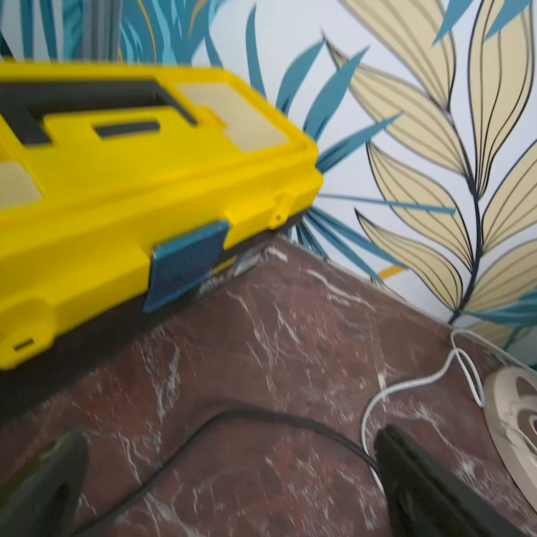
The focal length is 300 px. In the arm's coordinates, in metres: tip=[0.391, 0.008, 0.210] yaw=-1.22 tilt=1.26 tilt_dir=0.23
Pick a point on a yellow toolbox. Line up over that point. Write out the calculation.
Yellow toolbox: at (11, 194)
Where the gripper would land: (137, 517)
Error right in the image ≈ -0.104 m
Error up in the image ≈ 0.089 m
Image right, in the arm's axes = (cos(yaw), sin(yaw)) = (cos(-1.22), sin(-1.22)) = (0.344, -0.939)
Image up, in the arm's axes = (-sin(yaw), cos(yaw)) = (0.939, 0.344)
Move = error right · image right + error up · image up = -0.104 · (0.344, -0.939) + 0.089 · (0.939, 0.344) = (0.048, 0.128) m
Target = tip + move = (0.391, 0.008) + (0.048, 0.128) = (0.439, 0.136) m
Length of the move = √(0.048² + 0.128²) = 0.137 m
Lined up to begin with (within 0.02 m)? 0.137 ≥ 0.02, so no
